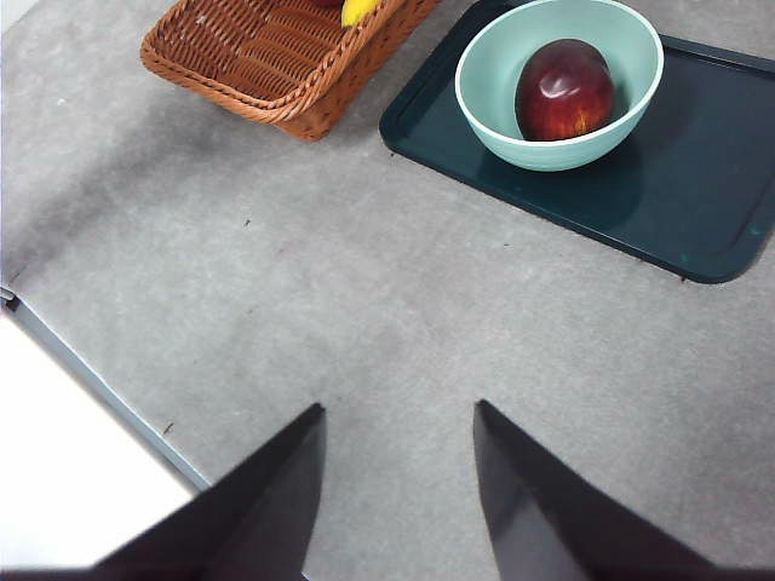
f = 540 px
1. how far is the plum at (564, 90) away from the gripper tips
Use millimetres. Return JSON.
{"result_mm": 261}
